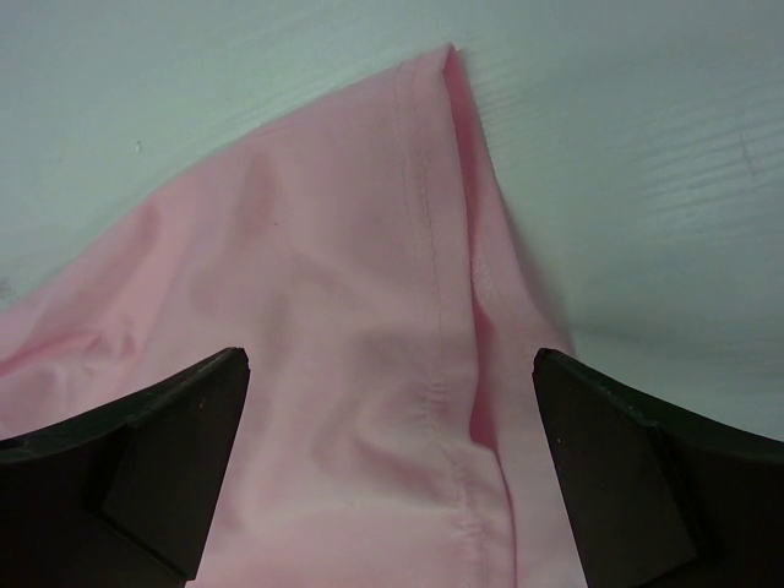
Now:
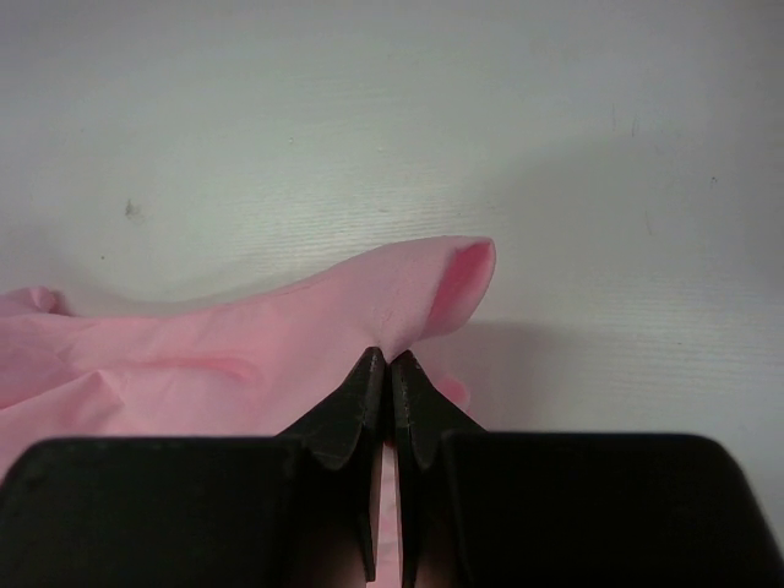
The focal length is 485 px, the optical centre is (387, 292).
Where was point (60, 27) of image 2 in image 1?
out of view
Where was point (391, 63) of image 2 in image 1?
out of view
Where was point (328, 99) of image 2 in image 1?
[163, 66]
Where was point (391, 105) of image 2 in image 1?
[251, 50]
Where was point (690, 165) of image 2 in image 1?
out of view
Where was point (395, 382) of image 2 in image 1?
on the gripper
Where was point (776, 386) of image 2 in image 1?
out of view
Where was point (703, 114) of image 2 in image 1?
out of view
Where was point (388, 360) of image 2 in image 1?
on the gripper
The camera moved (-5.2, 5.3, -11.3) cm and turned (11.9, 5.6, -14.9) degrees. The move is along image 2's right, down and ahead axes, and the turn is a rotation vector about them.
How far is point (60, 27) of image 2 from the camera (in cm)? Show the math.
Match in image 1: out of view, so can't triangulate
Estimated depth ≈ 40.3 cm
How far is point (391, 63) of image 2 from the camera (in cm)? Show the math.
Match in image 1: out of view, so can't triangulate
Estimated depth ≈ 31.0 cm
